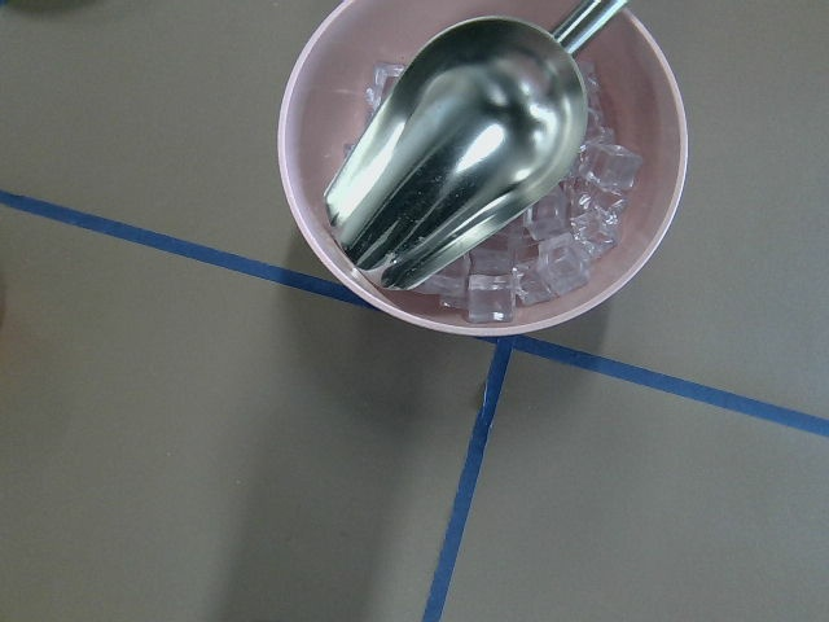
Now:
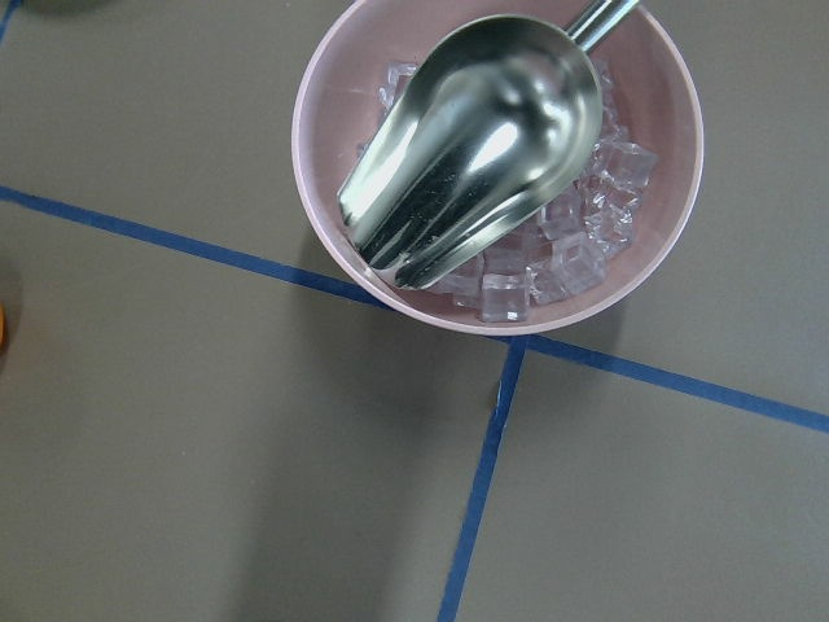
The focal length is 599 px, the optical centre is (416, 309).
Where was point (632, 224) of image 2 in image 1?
[617, 226]
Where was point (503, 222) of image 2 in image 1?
[489, 222]
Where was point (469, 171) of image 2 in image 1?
[456, 172]
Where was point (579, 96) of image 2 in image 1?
[565, 98]
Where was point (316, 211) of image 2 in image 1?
[302, 212]
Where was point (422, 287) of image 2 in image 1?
[409, 287]
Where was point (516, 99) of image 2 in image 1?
[502, 100]
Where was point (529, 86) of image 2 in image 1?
[515, 87]
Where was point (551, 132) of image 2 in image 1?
[537, 134]
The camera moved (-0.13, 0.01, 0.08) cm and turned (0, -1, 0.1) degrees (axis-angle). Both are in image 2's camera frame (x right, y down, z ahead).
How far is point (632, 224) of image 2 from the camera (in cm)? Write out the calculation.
Match in image 1: (617, 226)
Lens distortion: small
Without the rotation = (617, 226) rotated by (0, 1, -0.1) degrees = (629, 225)
Disparity in x = 629 − 632 = -3 px, too small to triangulate
Estimated depth ≈ 32.7 cm
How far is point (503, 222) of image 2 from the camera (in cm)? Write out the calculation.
Match in image 1: (489, 222)
Lens distortion: small
Without the rotation = (489, 222) rotated by (0, 1, -0.1) degrees = (499, 222)
Disparity in x = 499 − 503 = -4 px, too small to triangulate
Estimated depth ≈ 30.3 cm
